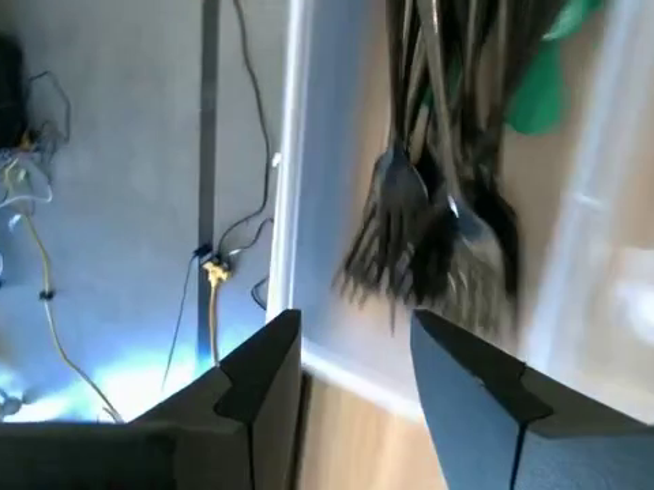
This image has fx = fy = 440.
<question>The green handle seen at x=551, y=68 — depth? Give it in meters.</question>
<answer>0.169</answer>
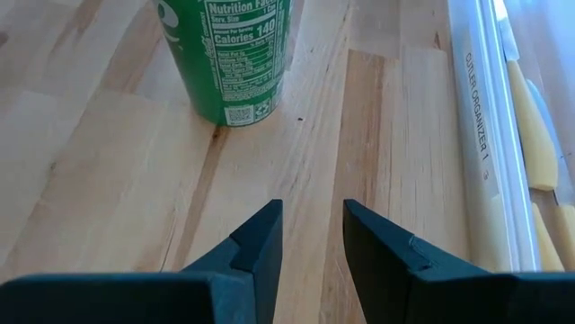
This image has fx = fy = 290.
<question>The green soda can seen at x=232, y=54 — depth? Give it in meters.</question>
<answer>0.131</answer>
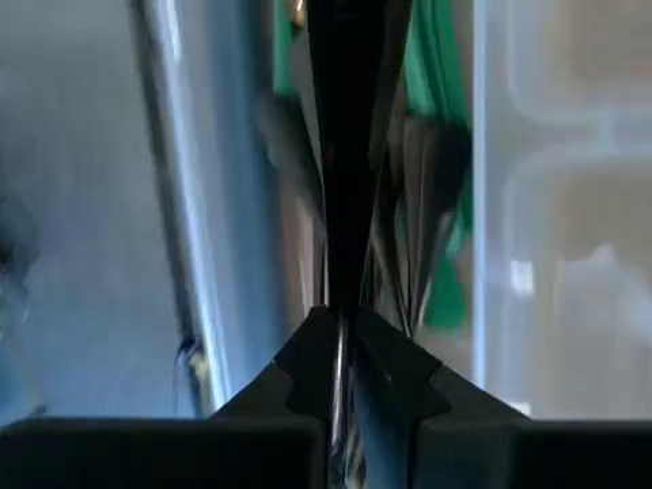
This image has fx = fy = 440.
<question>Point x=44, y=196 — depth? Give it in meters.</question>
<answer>1.647</answer>
